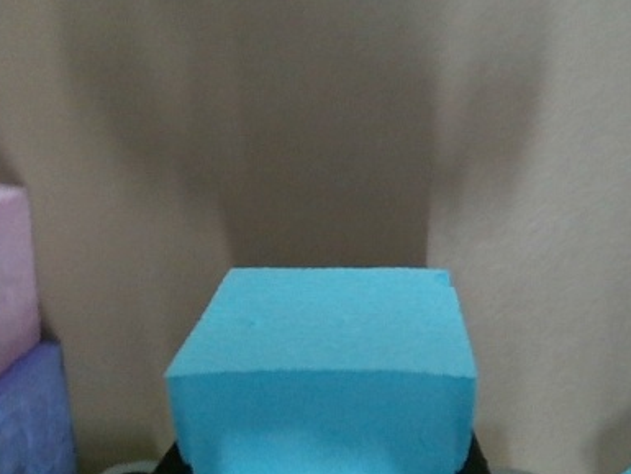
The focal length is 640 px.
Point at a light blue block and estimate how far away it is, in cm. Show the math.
Pixel: (323, 381)
Opposite edges: (177, 435), (469, 435)
Span in pixels = 469 - 177 = 292 px
Real span ~ 5.6 cm
Distance from the camera = focal length * real span / span in pixels = 640 * 5.6 / 292 = 12.3 cm
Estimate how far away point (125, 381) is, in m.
0.237
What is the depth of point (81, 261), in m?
0.223
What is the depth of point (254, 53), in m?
0.195
